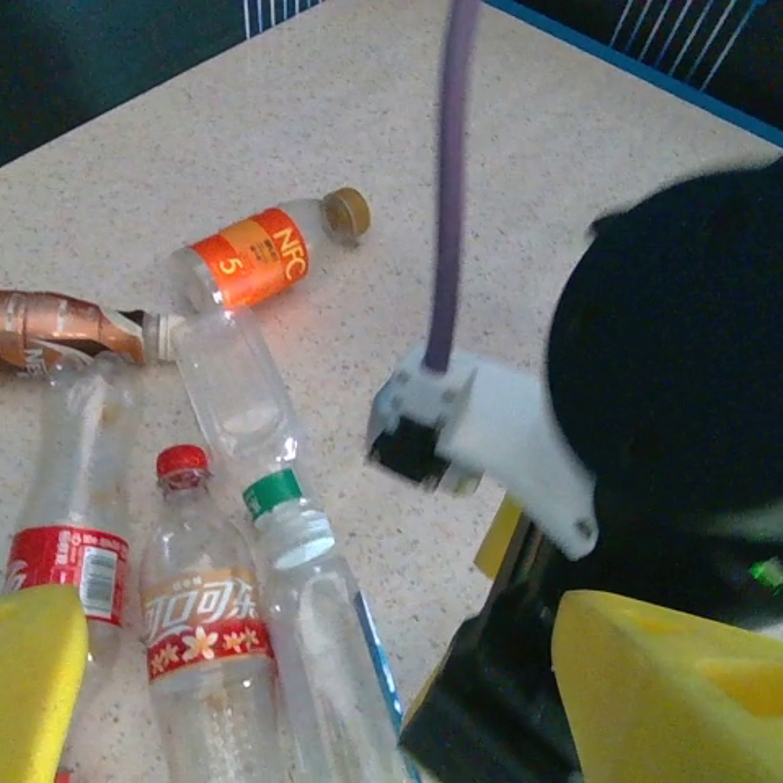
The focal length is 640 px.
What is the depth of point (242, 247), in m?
0.434
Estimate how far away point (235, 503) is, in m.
0.401
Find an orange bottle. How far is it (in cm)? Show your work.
Pixel: (237, 268)
Edges: (259, 213), (292, 283)
Apparent size = sqrt((292 - 259)^2 + (283 - 213)^2) = 77 px
Real size ≈ 5.4 cm
Depth = focal length * real size / apparent size = 640 * 5.4 / 77 = 44.9 cm
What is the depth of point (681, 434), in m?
0.099
